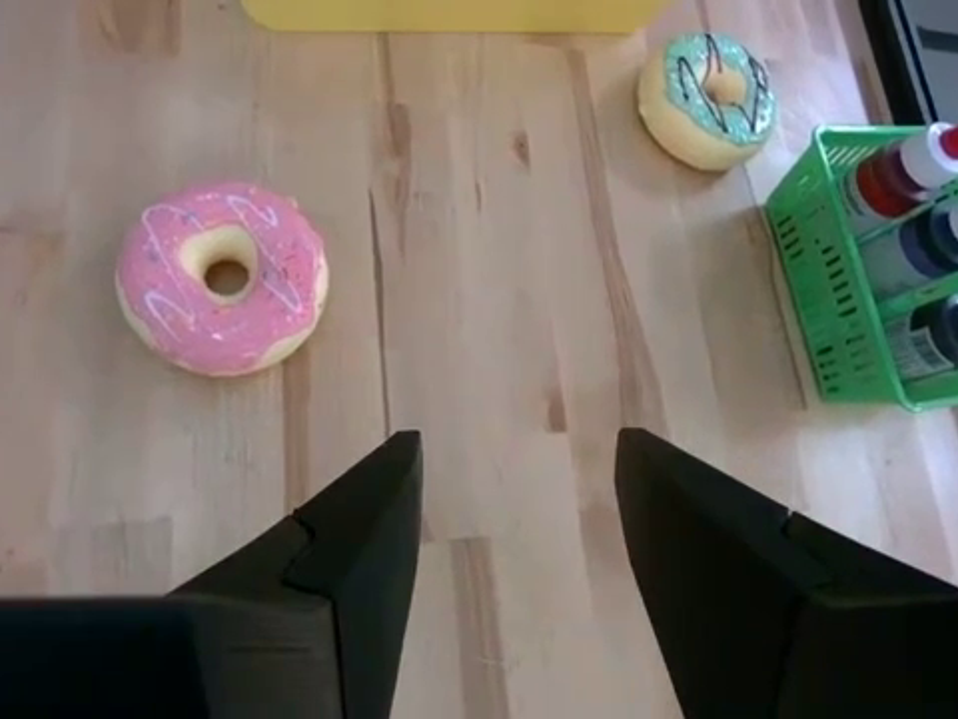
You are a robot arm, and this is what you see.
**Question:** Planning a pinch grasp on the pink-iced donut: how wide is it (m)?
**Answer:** 0.080 metres

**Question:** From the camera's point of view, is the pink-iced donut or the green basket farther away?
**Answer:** the green basket

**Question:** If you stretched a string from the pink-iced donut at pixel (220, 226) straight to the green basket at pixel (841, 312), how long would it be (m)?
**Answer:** 0.302 metres

